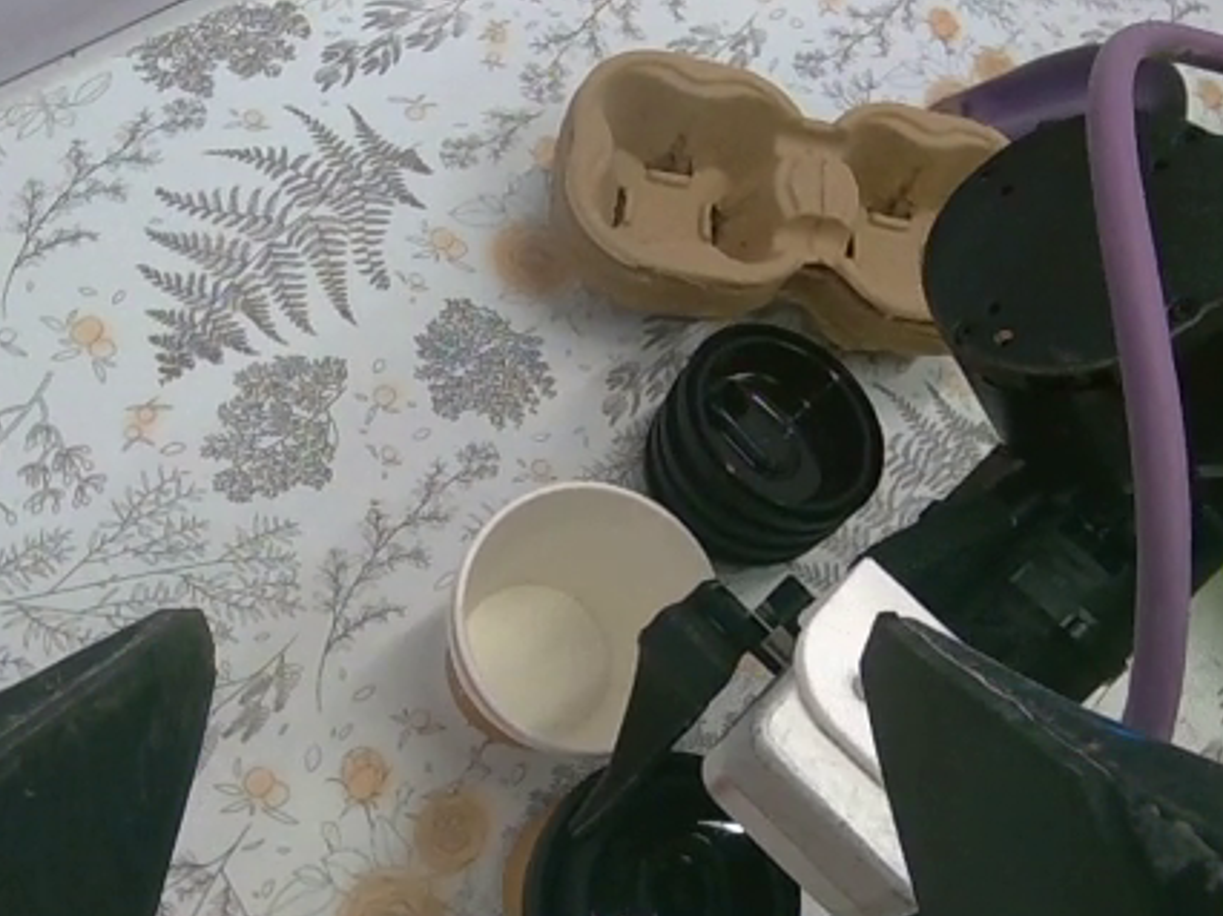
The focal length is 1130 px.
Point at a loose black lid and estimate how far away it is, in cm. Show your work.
Location: (782, 437)
Endpoints: (686, 366), (840, 528)
Apparent size = sqrt((840 - 686)^2 + (528 - 366)^2) = 224 px
Physical size: about 8.7 cm
Distance = focal length * physical size / apparent size = 1130 * 8.7 / 224 = 43.9 cm
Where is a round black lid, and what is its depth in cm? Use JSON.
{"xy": [699, 911], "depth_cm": 33.7}
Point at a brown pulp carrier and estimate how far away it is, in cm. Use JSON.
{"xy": [759, 193], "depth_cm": 47.6}
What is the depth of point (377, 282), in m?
0.490
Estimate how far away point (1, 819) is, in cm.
9.3
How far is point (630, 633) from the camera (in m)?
0.434
